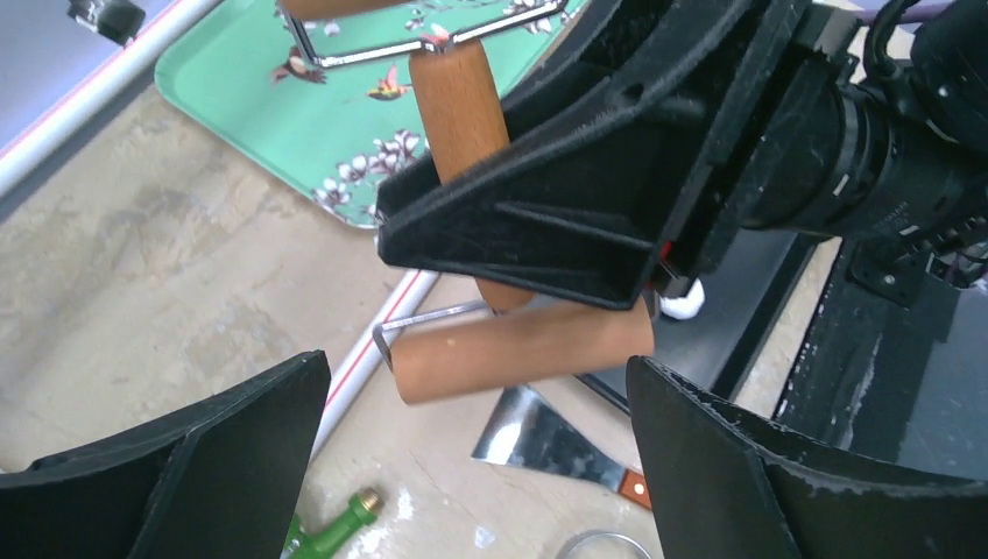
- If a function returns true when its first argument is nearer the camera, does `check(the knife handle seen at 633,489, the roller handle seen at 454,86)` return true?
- no
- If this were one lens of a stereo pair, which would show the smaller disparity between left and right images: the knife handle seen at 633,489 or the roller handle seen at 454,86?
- the knife handle
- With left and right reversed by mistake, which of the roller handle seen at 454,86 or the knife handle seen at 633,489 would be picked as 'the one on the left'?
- the knife handle
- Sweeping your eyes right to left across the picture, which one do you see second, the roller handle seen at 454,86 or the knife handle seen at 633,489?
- the roller handle
